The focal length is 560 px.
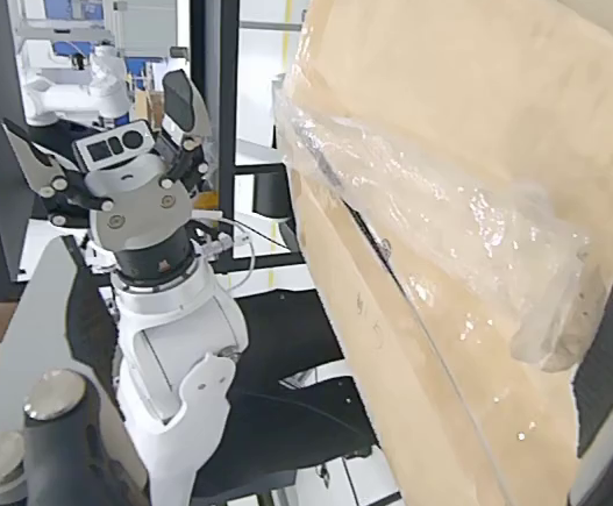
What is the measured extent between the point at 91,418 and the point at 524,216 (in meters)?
0.103

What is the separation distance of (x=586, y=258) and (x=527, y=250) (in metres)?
0.015

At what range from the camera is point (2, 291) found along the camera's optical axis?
2.840 feet

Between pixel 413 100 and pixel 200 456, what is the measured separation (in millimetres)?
468

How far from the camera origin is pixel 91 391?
85 millimetres

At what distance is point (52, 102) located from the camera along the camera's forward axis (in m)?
1.626

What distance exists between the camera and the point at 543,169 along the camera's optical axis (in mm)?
136

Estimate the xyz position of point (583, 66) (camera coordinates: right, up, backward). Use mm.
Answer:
(62, 41, -118)

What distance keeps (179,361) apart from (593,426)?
44.2 cm

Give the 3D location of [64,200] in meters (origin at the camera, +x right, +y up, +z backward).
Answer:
(-0.165, 0.035, -0.403)

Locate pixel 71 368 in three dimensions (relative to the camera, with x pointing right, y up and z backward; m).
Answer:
(-0.034, -0.017, -0.090)

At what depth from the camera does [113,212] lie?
16.20 inches

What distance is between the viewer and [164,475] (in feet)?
1.880

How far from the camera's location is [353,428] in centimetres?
105.4

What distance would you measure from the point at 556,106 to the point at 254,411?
0.933 meters

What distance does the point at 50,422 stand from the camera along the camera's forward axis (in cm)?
8.0

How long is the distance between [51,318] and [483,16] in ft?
0.427

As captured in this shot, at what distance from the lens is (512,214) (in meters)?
0.140
